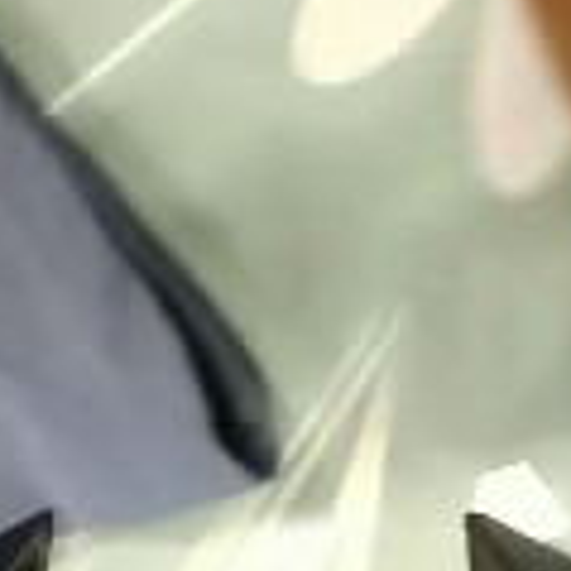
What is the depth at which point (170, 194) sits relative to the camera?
0.21 metres

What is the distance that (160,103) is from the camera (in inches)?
7.85

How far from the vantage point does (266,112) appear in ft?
0.64

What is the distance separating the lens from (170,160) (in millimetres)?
207

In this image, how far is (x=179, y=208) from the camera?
21.3cm

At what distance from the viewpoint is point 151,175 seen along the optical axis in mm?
209

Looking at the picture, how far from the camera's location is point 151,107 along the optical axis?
200 mm

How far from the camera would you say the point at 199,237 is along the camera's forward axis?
21.7 cm

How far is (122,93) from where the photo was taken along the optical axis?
0.20m
